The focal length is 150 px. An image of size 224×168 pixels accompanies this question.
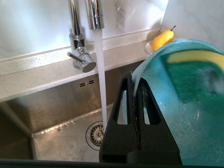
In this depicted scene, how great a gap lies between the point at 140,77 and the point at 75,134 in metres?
0.499

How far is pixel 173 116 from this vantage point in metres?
0.166

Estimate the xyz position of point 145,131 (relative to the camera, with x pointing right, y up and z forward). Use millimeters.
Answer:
(18, -26, 80)

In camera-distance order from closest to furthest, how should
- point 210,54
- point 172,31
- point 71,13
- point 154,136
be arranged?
1. point 154,136
2. point 210,54
3. point 71,13
4. point 172,31

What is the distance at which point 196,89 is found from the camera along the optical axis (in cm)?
15.7

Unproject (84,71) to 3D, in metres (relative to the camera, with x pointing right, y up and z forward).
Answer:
(-0.080, 0.038, 0.444)

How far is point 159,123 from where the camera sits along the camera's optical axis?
8.5cm

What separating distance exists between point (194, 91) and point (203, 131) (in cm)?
4.2

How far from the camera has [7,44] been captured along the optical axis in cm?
41.8

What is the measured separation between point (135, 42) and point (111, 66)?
17.9cm

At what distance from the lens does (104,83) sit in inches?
11.61

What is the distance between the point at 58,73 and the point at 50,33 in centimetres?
12.2

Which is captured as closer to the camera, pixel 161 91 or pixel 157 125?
pixel 157 125

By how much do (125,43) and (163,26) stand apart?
185 mm

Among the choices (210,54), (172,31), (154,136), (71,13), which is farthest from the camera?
(172,31)

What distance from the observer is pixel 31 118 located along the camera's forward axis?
49.1 cm

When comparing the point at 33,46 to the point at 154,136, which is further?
the point at 33,46

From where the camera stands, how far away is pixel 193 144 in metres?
0.147

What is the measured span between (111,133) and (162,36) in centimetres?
55.9

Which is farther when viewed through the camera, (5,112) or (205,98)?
(5,112)

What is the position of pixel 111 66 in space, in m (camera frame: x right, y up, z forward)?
(-0.002, 0.063, 0.527)

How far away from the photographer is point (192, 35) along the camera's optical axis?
531mm

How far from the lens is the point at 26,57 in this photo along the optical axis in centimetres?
46.2
